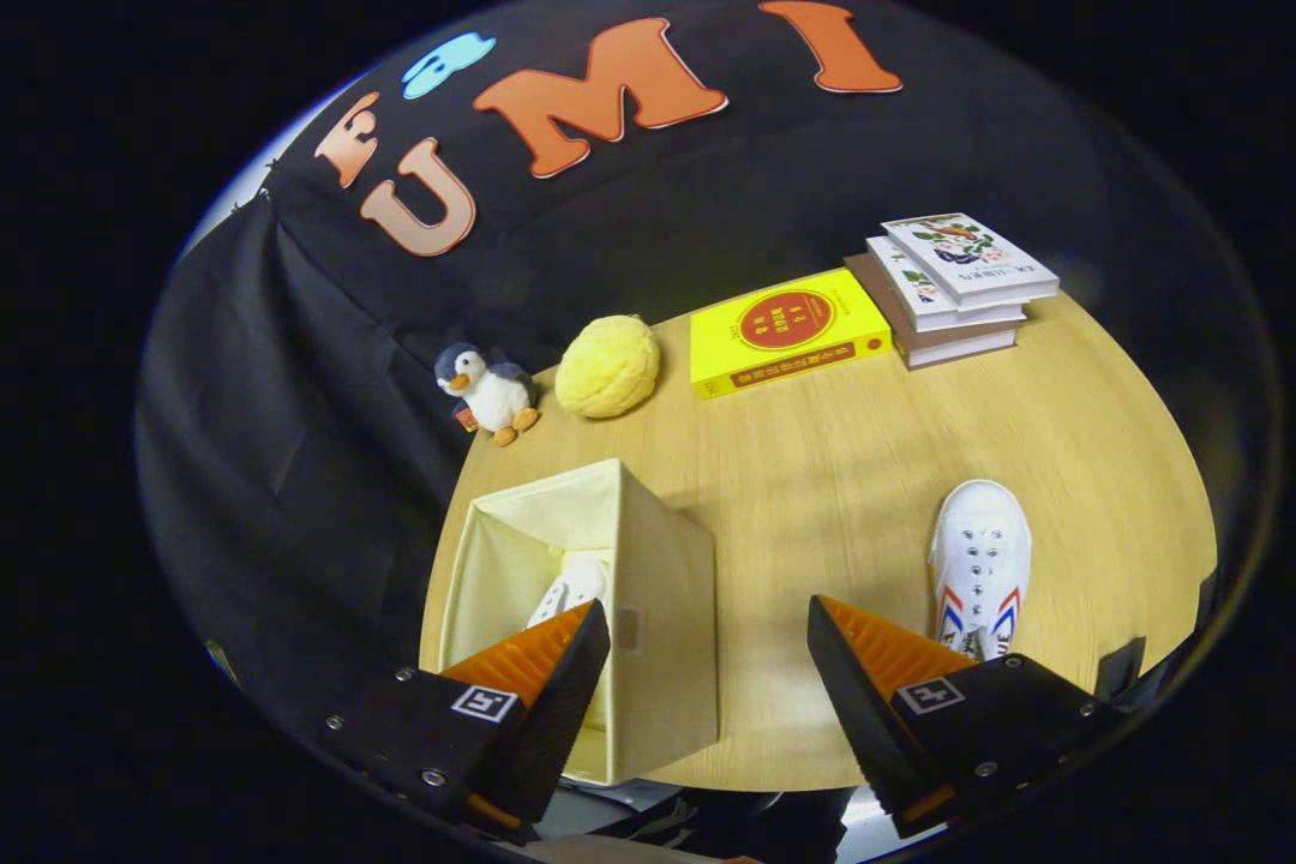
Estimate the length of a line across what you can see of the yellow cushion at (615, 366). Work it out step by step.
Physical size ≈ 14.1 cm
Edges: (559, 366), (658, 366)
Size in pixels = 658 - 559 = 99 px
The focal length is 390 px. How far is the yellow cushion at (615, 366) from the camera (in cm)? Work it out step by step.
Distance from the camera = focal length * physical size / size in pixels = 390 * 14.1 / 99 = 55.5 cm
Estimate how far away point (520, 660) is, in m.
0.092
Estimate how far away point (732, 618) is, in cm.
33.4
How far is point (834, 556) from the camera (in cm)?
33.5
